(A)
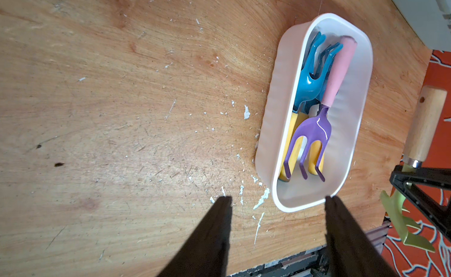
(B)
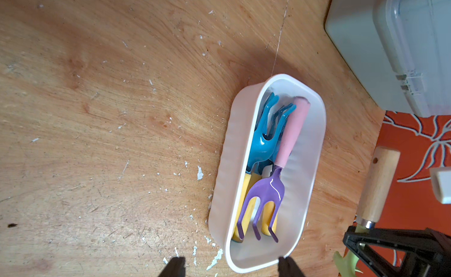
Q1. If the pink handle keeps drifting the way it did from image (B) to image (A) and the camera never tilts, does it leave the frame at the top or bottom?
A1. Top.

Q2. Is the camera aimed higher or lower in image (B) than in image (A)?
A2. Higher.

